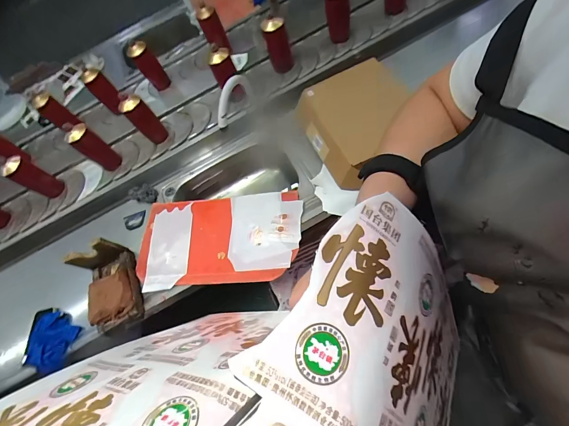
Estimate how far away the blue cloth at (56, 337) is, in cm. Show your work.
Edge pixels: (68, 313), (37, 372)
True size: about 18.8 cm
Apparent size = sqrt((68 - 37)^2 + (372 - 313)^2) = 67 px
Focal length: about 300 px
Depth = focal length * true size / apparent size = 300 * 18.8 / 67 = 84.2 cm
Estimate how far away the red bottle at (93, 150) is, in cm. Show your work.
Edge pixels: (70, 128), (117, 168)
True size: about 21.1 cm
Apparent size = sqrt((117 - 70)^2 + (168 - 128)^2) = 62 px
Depth = focal length * true size / apparent size = 300 * 21.1 / 62 = 102.1 cm
